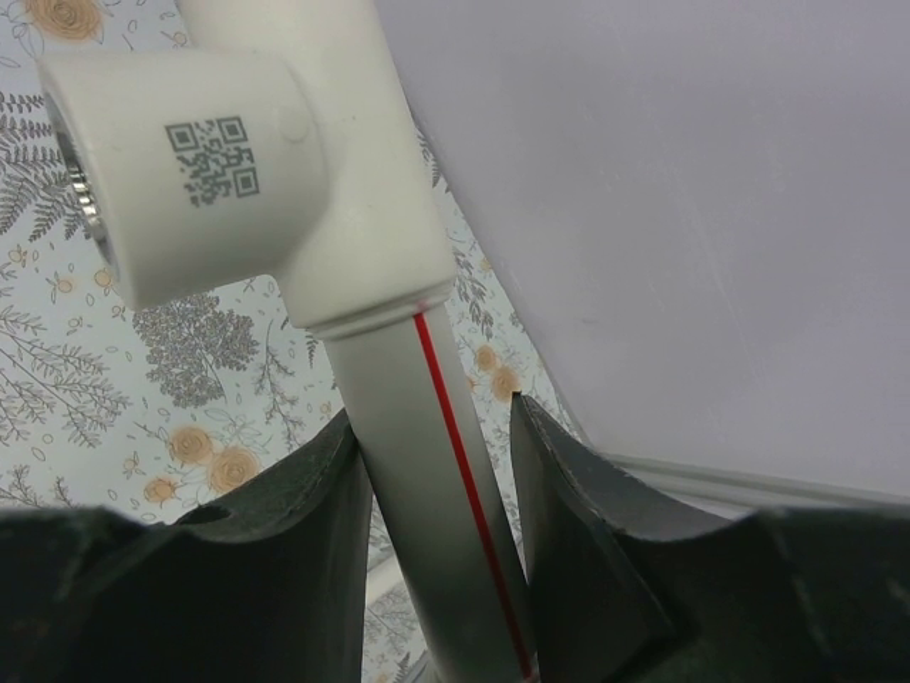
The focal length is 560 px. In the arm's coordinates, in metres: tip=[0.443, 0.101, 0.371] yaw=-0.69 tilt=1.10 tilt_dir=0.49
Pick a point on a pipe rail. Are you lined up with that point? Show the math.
Pipe rail: pixel (427, 427)
Where the gripper would land if lowered vertically: (170, 399)
Offset right in the image ≈ -0.029 m, after correcting for the viewing angle (in raw pixels, the point is right of the landing spot)
Offset up in the image ≈ -0.002 m
Image right, in the arm's axes = (cos(yaw), sin(yaw)) = (cos(-0.69), sin(-0.69)) = (0.771, -0.637)
Image up, in the arm's axes = (-sin(yaw), cos(yaw)) = (0.637, 0.771)
Move = offset right × image right + offset up × image up = -0.029 × (0.771, -0.637) + (-0.002) × (0.637, 0.771) = (-0.024, 0.017) m
Target = tip + move = (0.443, 0.101) + (-0.024, 0.017) = (0.419, 0.118) m
Length of the move = √((-0.024)² + 0.017²) = 0.029 m
Lined up (within 0.02 m)? 0.029 ≥ 0.02, so no
